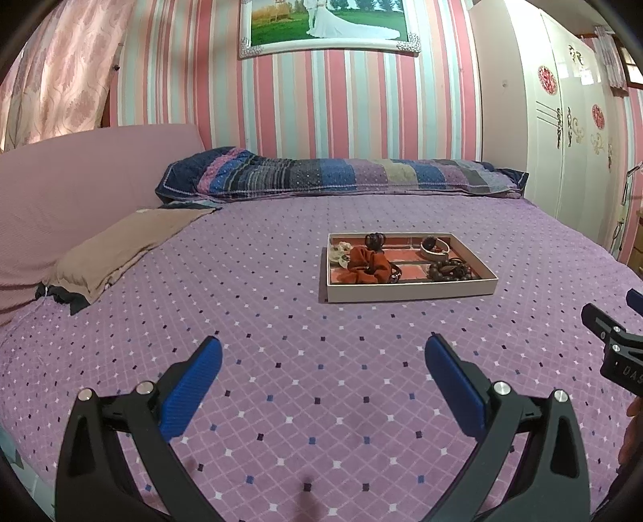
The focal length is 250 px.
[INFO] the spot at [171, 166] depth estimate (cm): 120.8
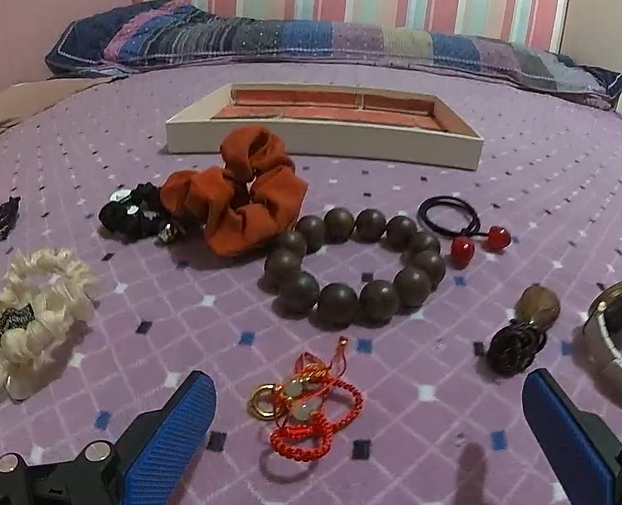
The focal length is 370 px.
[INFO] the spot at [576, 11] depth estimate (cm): 120.4
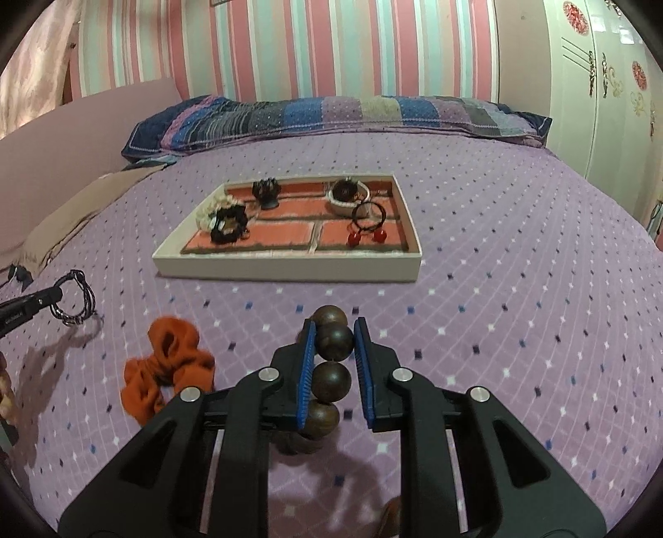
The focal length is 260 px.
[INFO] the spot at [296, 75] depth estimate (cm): 132.5
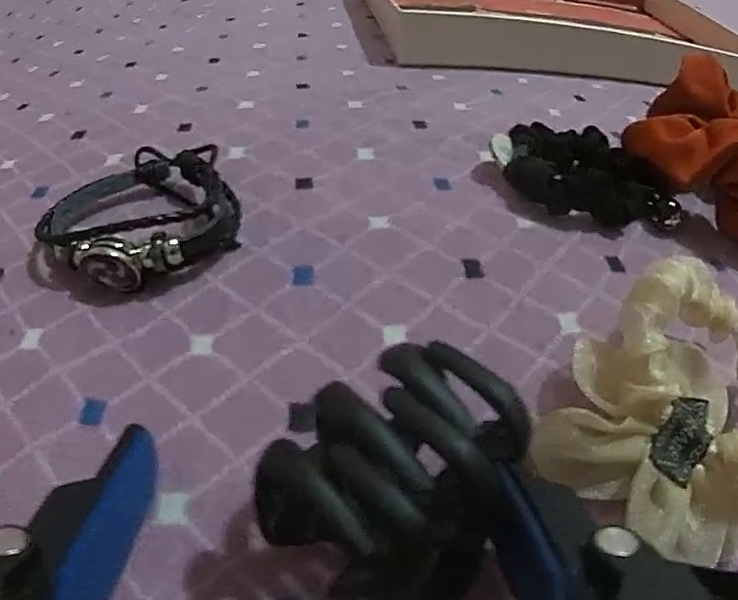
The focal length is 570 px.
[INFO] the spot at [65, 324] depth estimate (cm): 15.2
